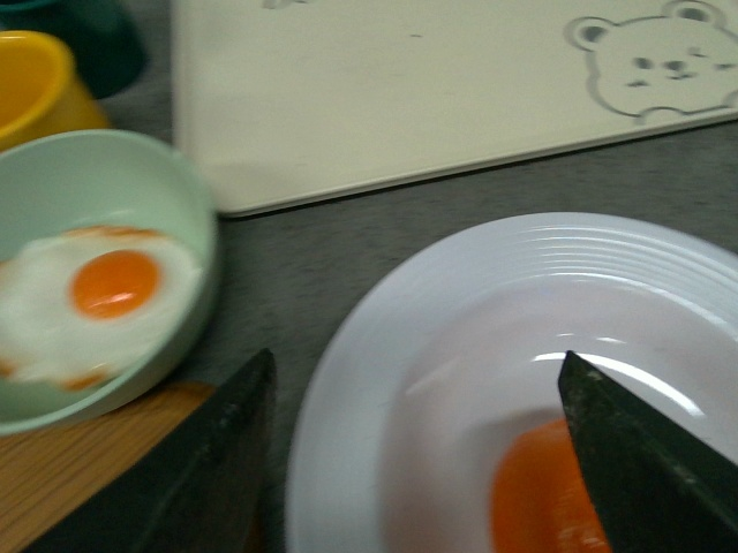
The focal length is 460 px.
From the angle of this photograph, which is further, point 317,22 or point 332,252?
point 317,22

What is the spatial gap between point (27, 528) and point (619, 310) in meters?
0.252

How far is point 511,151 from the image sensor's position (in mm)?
266

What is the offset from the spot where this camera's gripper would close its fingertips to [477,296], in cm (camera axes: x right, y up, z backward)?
(3.7, 1.3, -9.5)

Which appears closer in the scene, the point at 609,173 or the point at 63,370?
the point at 63,370

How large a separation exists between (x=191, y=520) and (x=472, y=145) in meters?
0.252

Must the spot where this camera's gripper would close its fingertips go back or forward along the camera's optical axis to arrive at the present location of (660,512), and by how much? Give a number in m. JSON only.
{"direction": "back", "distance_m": 0.031}

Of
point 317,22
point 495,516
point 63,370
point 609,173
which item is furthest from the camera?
point 317,22

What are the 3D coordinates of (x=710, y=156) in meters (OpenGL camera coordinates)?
(0.200, 0.074, -0.266)

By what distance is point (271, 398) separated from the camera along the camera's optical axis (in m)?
0.101

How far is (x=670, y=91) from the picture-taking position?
286 mm

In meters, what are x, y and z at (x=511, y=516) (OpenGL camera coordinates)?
(0.047, -0.076, -0.149)

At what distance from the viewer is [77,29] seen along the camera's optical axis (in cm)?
25.4

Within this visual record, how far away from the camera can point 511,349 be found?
0.202 m

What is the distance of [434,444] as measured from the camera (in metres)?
0.185

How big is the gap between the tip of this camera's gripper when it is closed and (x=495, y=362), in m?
0.109

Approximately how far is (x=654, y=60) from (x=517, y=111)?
10.6cm

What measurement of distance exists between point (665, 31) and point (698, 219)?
15.8 cm

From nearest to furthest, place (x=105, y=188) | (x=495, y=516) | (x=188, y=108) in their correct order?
(x=495, y=516)
(x=105, y=188)
(x=188, y=108)

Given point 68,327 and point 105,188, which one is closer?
point 68,327

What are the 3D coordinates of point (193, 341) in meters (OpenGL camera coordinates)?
(-0.072, -0.024, -0.188)

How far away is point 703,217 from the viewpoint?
0.802 feet

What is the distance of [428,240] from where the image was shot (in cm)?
24.5

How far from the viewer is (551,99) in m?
0.287

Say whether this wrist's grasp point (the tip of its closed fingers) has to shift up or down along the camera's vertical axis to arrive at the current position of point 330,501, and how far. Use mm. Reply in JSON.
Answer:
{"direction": "down", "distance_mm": 57}

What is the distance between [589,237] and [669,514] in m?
0.155

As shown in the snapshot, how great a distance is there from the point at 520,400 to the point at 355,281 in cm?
9.6
